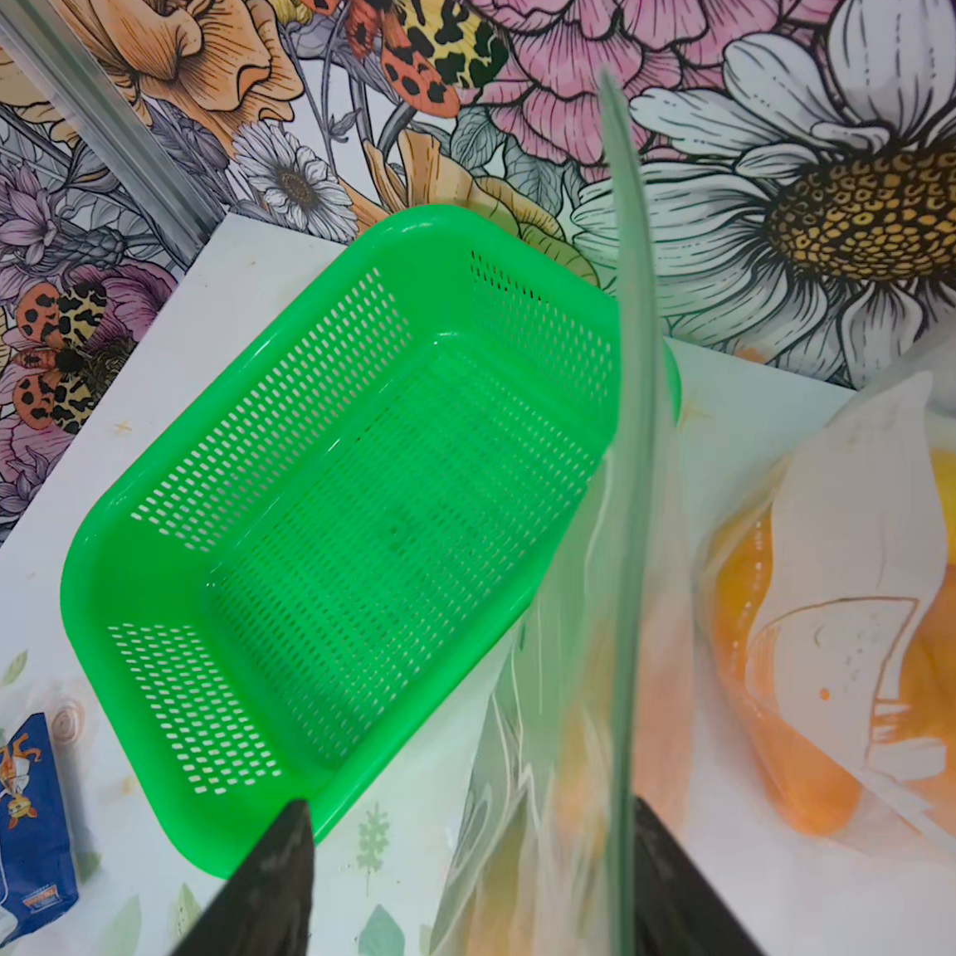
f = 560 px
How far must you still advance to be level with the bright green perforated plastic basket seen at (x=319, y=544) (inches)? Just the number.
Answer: 12.0
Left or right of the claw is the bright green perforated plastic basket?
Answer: left
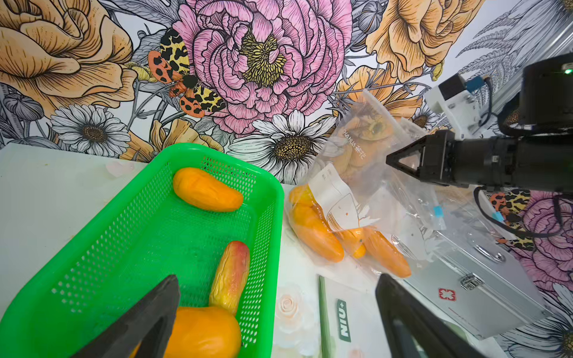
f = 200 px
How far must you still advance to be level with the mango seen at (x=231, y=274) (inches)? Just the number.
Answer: 6.6
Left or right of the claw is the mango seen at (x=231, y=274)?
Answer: left
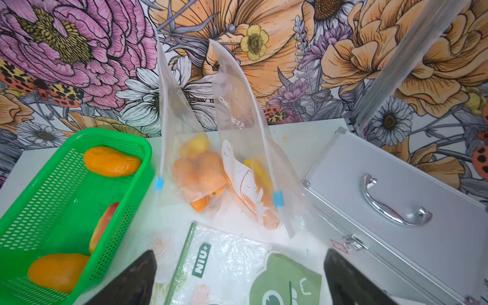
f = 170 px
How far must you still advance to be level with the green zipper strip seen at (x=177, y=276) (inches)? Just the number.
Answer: 6.7
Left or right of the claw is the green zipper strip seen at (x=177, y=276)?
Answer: left
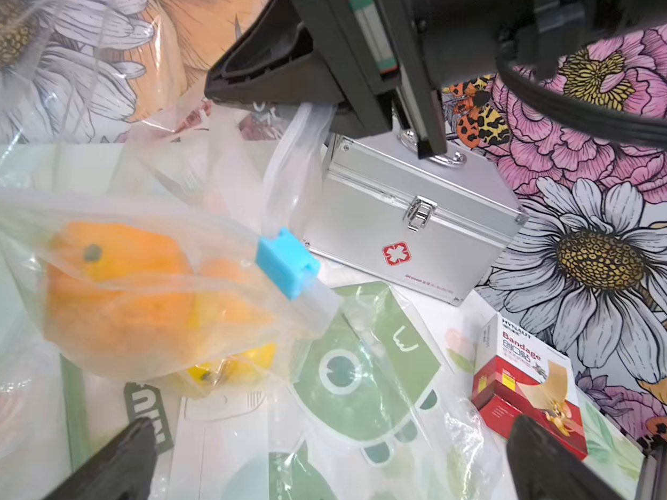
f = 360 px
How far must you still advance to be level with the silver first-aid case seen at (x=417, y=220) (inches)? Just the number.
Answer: 13.8
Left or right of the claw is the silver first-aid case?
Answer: right
